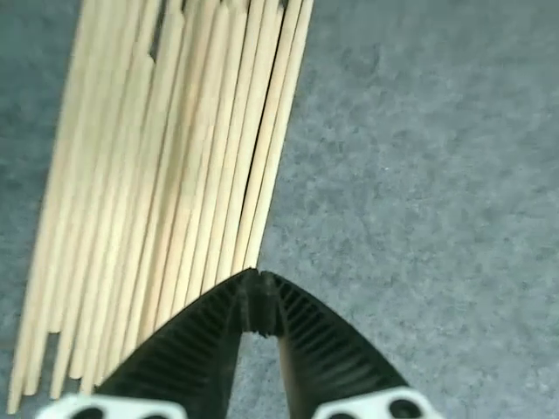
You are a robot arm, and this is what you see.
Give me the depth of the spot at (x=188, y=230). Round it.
roughly 18 cm
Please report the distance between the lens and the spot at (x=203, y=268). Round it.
roughly 18 cm
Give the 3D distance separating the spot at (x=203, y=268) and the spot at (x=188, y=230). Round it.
roughly 2 cm
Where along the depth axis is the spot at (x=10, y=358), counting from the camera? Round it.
roughly 18 cm
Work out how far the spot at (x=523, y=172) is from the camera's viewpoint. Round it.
roughly 20 cm
